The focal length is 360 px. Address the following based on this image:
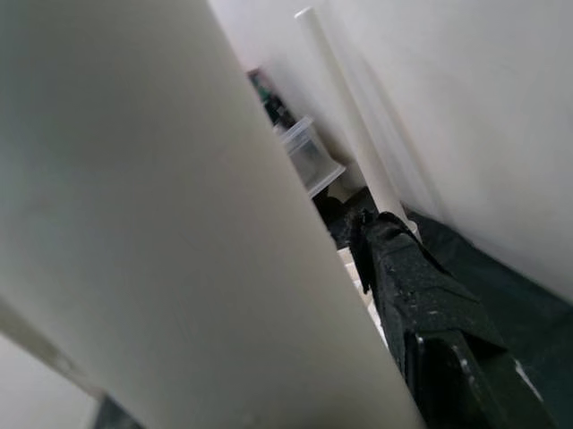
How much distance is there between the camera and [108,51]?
0.06m

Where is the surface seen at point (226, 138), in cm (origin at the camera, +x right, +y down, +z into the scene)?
(-1.0, -1.2, 6.2)

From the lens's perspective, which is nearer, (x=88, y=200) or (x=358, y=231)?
(x=88, y=200)

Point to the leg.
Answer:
(162, 223)

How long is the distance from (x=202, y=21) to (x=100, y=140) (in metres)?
0.03

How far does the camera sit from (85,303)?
6.5 cm

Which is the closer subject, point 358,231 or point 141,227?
point 141,227

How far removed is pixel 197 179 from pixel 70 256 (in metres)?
0.03

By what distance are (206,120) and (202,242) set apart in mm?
21

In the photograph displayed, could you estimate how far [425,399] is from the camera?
2.53 inches

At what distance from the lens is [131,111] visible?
0.06 meters

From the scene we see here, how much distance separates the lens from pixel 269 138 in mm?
70

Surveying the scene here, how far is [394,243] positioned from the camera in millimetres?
81

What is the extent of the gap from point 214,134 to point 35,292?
0.04 meters

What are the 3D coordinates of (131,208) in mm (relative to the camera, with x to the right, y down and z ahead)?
(-25, 0, 59)

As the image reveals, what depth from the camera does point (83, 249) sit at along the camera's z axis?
60 millimetres

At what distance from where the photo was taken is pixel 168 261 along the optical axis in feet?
0.21
